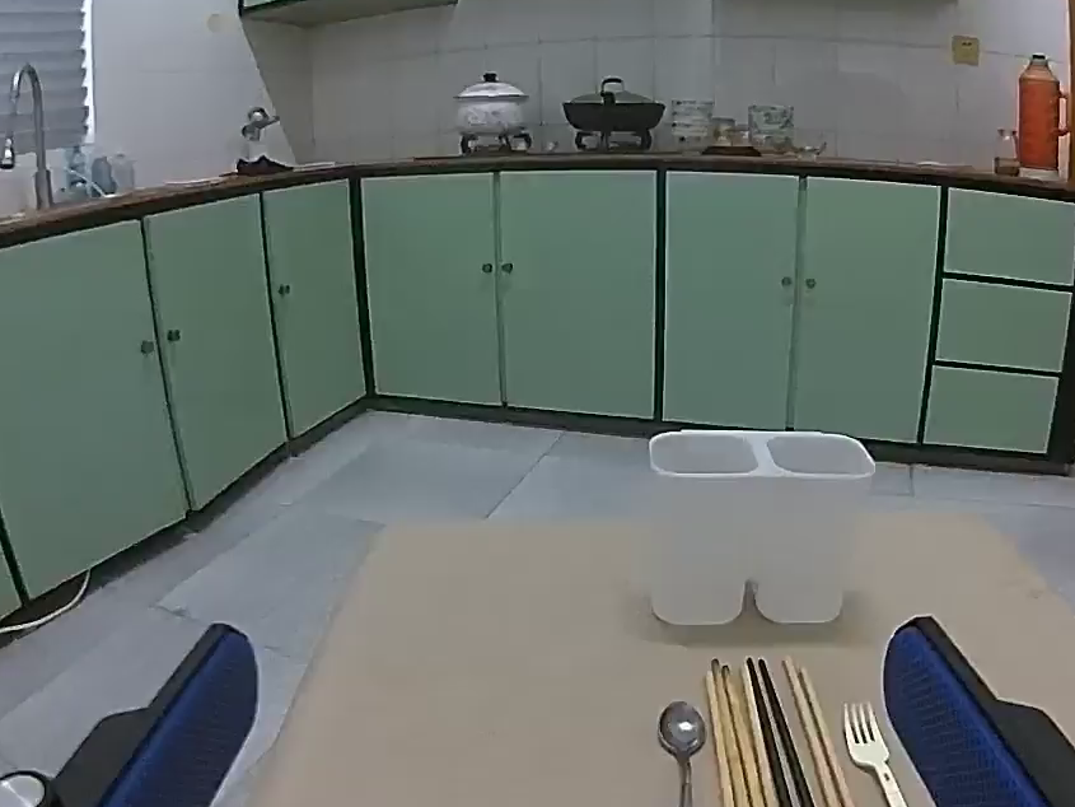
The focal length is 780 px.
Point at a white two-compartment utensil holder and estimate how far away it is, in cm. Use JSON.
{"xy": [749, 509], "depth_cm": 50.1}
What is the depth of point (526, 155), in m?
2.080
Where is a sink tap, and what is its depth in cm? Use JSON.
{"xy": [8, 158], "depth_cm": 132.3}
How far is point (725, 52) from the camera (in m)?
2.272
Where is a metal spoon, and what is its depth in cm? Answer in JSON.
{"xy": [679, 727], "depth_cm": 43.0}
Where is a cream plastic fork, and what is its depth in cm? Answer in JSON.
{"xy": [863, 733], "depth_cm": 41.6}
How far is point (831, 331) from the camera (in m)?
1.942
